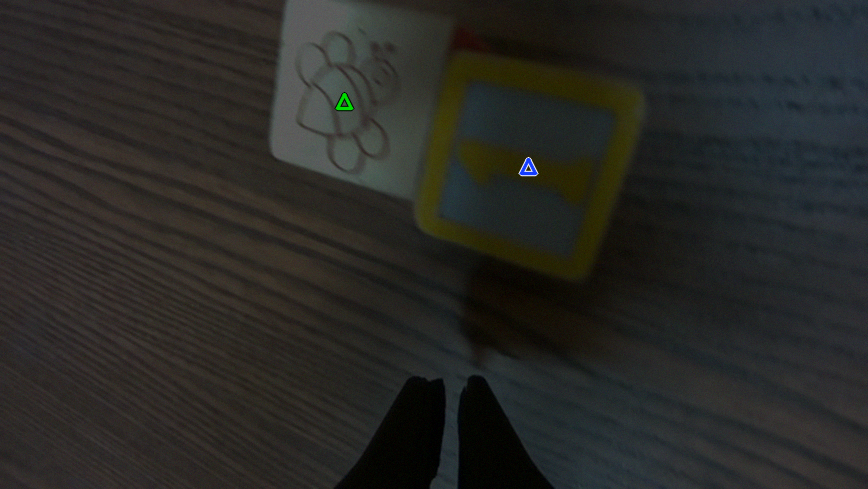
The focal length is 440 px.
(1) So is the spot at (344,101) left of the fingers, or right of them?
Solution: left
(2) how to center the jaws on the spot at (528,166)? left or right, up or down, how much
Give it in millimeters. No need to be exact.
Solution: right by 15 mm, up by 53 mm
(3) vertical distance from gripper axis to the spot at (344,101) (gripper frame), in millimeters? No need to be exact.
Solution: up by 61 mm
